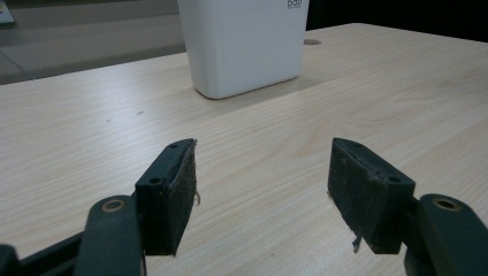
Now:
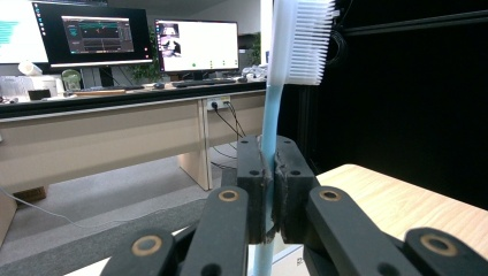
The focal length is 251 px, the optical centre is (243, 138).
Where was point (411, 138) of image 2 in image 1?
[428, 23]
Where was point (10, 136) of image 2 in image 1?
[21, 18]
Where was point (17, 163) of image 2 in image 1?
[34, 49]
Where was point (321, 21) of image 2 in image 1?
out of view
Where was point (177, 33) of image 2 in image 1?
out of view
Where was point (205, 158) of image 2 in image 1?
hidden
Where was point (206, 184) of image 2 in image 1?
hidden
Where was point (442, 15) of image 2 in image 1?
out of view
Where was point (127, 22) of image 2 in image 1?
out of view
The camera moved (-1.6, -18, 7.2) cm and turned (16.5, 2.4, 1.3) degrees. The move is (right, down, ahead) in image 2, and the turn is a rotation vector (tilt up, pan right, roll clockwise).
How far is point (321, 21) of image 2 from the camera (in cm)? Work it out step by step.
In image 1: out of view, so can't triangulate
Depth by eye ≈ 8.4 cm
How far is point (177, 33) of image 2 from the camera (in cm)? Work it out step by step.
In image 1: out of view, so can't triangulate
Depth by eye ≈ 174.5 cm
